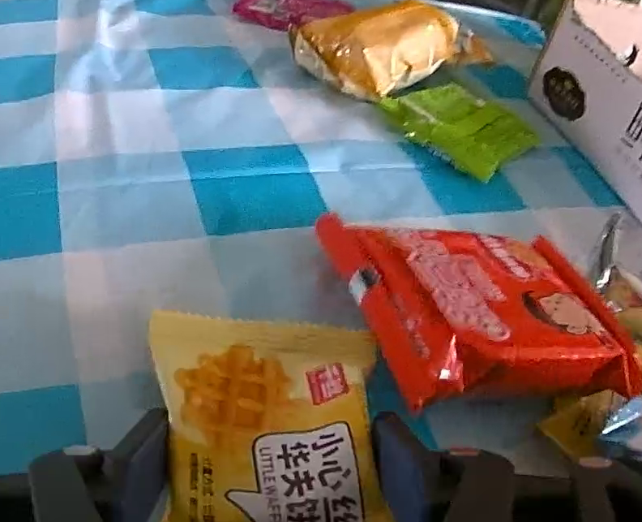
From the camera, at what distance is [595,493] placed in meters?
0.082

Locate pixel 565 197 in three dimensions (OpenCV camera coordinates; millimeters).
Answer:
(138, -36, 320)

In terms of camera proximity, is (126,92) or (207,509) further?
(126,92)

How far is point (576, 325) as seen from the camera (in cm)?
20.1

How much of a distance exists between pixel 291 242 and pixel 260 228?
14 mm

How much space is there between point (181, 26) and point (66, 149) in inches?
6.14

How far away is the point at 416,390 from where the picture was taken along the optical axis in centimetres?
17.9

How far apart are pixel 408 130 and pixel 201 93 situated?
11.1 centimetres

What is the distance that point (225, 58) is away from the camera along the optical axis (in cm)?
34.1

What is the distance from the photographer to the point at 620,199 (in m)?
0.337

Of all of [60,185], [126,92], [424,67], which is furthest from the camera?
[424,67]

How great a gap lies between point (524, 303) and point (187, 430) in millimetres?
127

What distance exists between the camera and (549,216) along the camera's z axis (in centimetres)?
30.4

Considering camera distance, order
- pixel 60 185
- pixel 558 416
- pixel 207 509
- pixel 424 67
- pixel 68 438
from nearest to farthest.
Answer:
pixel 207 509, pixel 68 438, pixel 558 416, pixel 60 185, pixel 424 67

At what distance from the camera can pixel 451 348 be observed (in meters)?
0.183

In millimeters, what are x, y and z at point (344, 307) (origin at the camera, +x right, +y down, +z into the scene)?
(9, 17, 226)

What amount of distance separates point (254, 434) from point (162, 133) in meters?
0.182

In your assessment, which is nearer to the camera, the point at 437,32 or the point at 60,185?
the point at 60,185

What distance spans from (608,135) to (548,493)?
30.8 cm

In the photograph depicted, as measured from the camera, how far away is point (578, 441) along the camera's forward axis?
188mm

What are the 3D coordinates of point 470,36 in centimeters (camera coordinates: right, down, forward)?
(9.7, -14.3, 36.1)

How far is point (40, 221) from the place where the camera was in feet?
0.719

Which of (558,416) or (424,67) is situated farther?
(424,67)
